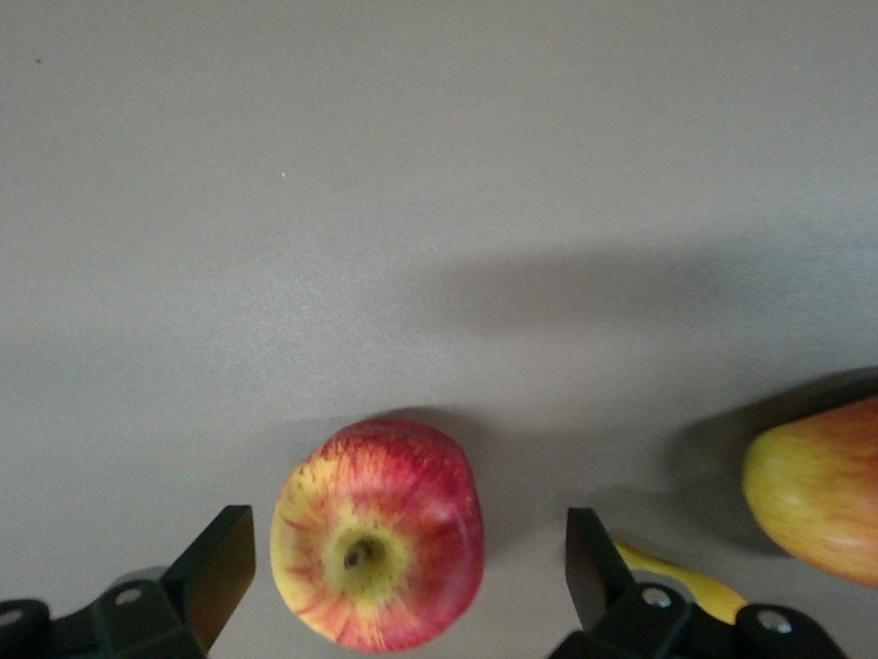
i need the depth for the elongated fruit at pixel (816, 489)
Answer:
Approx. 6.4 in
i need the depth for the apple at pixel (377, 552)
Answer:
Approx. 6.3 in
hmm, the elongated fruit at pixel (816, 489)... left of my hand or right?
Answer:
Right
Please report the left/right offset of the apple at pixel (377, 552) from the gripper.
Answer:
Left: 0.4 in
